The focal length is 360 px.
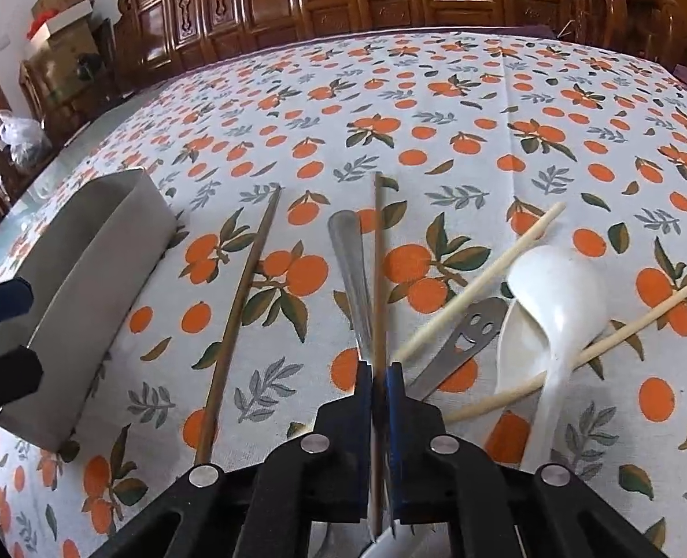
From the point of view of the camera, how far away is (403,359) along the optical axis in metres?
0.149

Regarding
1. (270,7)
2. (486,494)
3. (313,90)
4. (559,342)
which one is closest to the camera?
(486,494)

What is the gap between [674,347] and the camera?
0.368 ft

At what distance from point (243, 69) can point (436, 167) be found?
0.516 meters

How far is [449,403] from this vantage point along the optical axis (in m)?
0.133

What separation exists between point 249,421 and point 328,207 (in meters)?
0.139

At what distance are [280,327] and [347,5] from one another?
1.274m

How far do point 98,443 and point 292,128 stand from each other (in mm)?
303

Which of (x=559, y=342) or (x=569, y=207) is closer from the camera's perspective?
(x=559, y=342)

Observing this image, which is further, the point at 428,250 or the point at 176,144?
the point at 176,144

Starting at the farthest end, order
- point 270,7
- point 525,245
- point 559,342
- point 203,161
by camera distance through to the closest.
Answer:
1. point 270,7
2. point 203,161
3. point 525,245
4. point 559,342

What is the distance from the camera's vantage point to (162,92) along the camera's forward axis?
659 millimetres

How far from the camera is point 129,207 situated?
0.206m

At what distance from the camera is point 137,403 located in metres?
0.166

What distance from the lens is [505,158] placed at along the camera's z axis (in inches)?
8.74

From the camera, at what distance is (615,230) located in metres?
0.163

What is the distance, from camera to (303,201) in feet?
0.780

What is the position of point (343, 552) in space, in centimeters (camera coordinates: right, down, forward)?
(-0.3, 10.2, 10.4)

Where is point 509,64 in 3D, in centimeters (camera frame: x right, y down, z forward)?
(19.5, -26.5, 34.3)

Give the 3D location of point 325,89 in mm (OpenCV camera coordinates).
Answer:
(-25, -219, 373)

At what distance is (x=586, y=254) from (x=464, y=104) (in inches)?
7.72

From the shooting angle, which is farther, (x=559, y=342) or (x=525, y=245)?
(x=525, y=245)

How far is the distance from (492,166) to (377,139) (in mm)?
97
